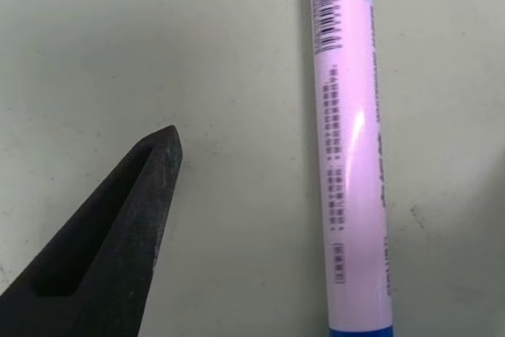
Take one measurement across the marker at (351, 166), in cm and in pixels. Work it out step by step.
True size ≈ 1.6 cm
Endpoints: (320, 168), (382, 165)
Apparent size = sqrt((382 - 320)^2 + (168 - 165)^2) = 62 px
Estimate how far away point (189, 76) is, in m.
0.14
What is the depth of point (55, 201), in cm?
13.2
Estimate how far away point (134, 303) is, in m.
0.09
